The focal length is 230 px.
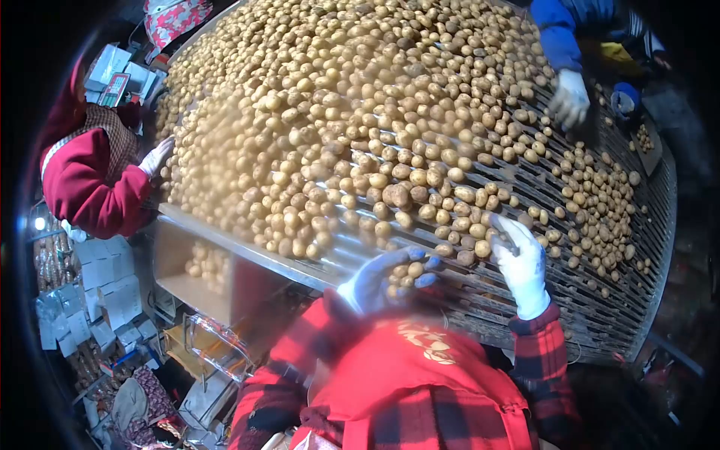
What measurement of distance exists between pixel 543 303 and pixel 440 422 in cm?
23.6

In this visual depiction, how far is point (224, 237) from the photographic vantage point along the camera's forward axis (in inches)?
19.04

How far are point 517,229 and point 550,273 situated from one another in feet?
0.946

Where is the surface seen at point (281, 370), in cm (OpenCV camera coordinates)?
(-14.9, 19.1, 30.9)

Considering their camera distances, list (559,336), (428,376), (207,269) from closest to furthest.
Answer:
1. (428,376)
2. (559,336)
3. (207,269)

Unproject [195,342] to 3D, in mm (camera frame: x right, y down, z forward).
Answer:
(-744, 383, 685)

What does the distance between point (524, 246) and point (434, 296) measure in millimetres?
253

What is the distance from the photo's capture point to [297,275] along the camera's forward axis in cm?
45.5

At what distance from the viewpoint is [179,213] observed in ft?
1.666

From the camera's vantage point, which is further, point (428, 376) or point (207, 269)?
point (207, 269)

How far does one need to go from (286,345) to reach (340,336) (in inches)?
3.62

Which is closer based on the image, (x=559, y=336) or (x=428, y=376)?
(x=428, y=376)

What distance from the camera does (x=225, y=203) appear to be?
1.541 feet

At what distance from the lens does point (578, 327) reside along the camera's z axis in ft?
1.450

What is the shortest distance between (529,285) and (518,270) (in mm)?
27

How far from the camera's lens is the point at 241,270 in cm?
80.8

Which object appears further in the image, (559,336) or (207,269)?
(207,269)

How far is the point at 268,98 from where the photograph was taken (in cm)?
37.1

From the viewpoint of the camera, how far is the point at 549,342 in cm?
25.5

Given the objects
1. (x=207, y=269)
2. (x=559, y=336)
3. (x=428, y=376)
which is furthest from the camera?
(x=207, y=269)

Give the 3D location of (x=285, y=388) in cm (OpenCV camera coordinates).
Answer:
(-12.4, 19.2, 26.2)

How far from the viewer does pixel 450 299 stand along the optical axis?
50.3cm

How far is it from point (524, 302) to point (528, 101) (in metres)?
0.479
